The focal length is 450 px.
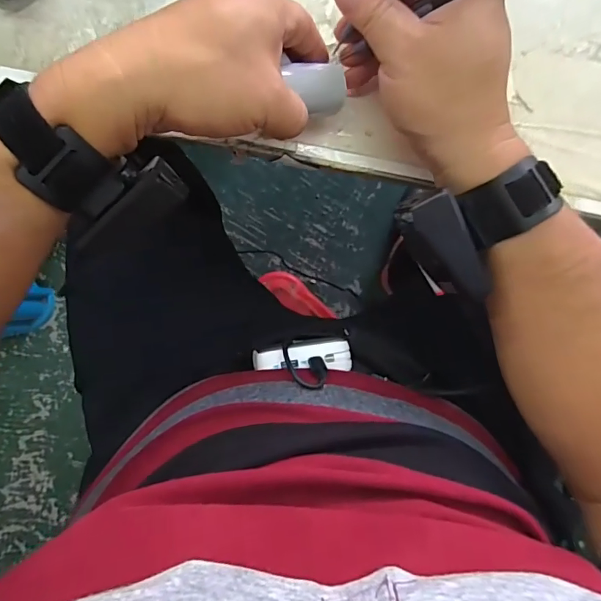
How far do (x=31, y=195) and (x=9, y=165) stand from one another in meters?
0.02

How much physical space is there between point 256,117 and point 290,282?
0.79m

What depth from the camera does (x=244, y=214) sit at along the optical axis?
3.431ft

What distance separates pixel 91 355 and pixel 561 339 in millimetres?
391

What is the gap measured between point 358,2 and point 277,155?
0.358 ft

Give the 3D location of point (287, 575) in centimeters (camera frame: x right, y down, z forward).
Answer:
(-0.7, 11.4, 20.3)

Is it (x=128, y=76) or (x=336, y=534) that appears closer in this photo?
(x=128, y=76)

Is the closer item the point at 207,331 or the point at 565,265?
the point at 565,265

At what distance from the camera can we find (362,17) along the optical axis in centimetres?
24.9

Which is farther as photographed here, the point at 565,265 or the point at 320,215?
the point at 320,215

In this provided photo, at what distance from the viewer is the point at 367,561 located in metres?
0.21

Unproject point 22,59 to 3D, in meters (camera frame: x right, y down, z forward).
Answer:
(-0.209, -0.181, 0.300)

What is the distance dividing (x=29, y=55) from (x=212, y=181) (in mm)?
727

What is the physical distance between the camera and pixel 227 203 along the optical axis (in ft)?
3.41

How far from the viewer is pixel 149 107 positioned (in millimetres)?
199

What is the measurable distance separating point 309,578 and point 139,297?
327 millimetres

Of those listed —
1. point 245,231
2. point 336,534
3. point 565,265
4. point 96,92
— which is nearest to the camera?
point 96,92

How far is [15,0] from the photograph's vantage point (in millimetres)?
291

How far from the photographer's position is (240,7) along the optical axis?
200 mm

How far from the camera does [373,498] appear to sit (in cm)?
23.7

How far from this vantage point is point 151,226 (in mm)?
462

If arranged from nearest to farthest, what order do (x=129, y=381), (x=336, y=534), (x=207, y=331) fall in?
(x=336, y=534)
(x=129, y=381)
(x=207, y=331)

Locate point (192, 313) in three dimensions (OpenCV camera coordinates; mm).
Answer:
(-124, 12, 497)
